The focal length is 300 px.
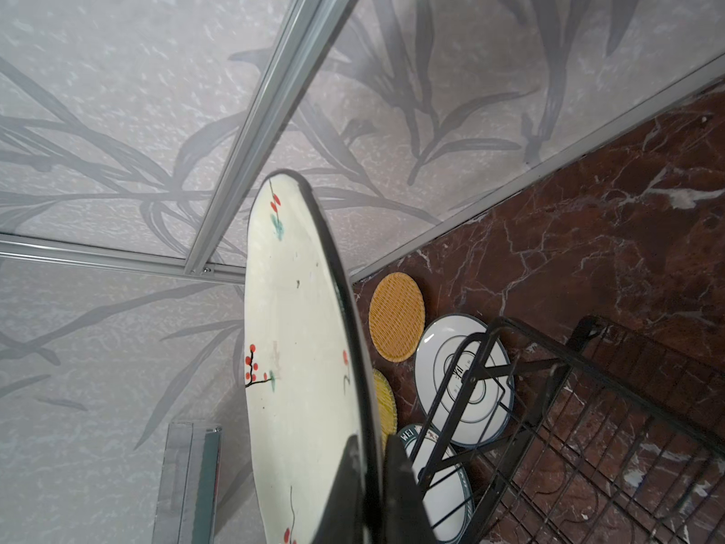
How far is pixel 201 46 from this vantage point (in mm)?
295

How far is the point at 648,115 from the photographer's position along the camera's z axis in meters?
0.366

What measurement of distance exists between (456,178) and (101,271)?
71.2 cm

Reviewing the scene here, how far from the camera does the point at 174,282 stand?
70.0 cm

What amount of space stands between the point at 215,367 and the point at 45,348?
28.1 centimetres

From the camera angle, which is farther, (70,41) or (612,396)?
(612,396)

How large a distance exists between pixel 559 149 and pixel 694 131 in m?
0.150

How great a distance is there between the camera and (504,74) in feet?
1.123

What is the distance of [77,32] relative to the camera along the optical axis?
278 mm

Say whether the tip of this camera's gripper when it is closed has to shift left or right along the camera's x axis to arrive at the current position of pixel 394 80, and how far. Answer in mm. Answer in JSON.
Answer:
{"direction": "right", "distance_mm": 33}

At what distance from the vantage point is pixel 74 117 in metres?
0.355

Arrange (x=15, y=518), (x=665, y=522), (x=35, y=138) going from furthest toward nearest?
(x=15, y=518)
(x=35, y=138)
(x=665, y=522)

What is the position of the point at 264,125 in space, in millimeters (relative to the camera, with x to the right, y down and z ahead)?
(-106, -148, 336)

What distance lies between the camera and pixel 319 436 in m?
0.138

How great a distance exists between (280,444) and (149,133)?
0.385m

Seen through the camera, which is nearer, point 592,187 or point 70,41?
point 70,41

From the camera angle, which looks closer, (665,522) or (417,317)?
(665,522)

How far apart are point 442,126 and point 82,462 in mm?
780

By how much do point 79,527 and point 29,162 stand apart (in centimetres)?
54.1

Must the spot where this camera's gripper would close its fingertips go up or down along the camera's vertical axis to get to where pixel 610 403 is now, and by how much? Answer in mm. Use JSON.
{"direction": "down", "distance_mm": 97}

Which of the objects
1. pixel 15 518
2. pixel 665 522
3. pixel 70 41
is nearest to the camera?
pixel 70 41

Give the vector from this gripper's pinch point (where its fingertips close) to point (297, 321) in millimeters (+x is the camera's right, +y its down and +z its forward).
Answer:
(-36, -28, 61)

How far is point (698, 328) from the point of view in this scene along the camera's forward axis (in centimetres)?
30.5

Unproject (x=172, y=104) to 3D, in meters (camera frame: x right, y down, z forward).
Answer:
(-0.212, -0.175, 0.349)

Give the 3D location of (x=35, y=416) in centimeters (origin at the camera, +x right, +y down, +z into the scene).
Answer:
(-55.0, 22.8, 52.8)

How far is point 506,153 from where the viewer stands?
0.459 m

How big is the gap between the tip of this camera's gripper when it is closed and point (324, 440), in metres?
0.046
